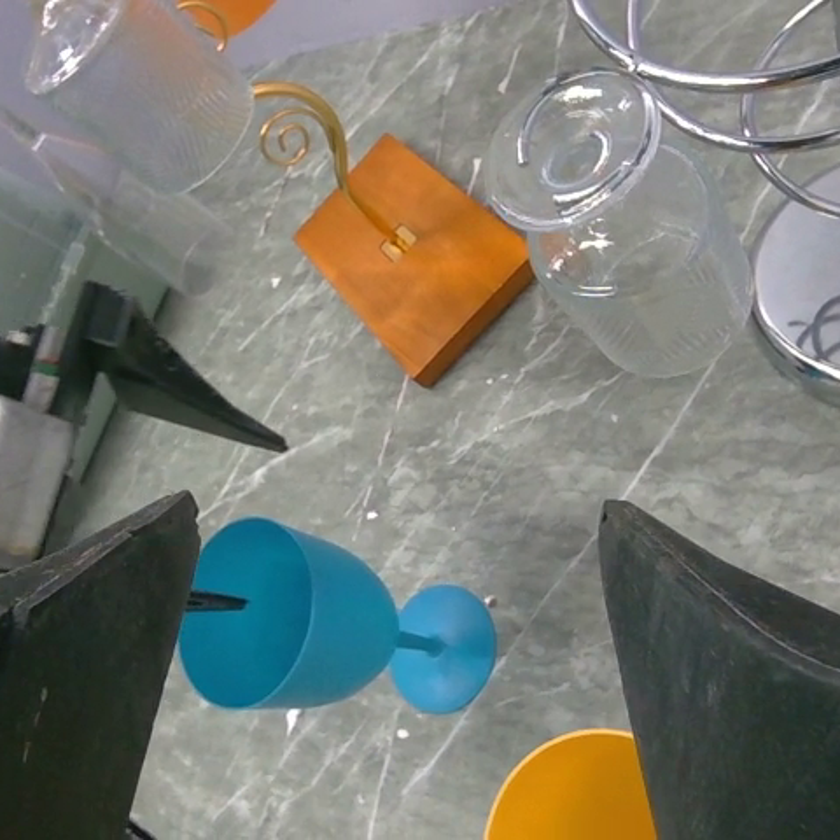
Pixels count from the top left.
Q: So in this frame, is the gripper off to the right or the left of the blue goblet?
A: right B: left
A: A
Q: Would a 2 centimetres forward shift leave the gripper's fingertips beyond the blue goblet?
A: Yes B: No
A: B
